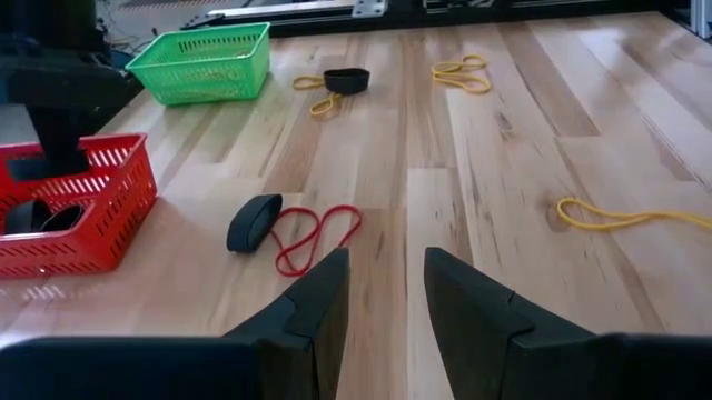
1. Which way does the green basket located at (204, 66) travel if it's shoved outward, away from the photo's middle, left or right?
left
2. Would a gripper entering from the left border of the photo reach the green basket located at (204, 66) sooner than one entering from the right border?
yes
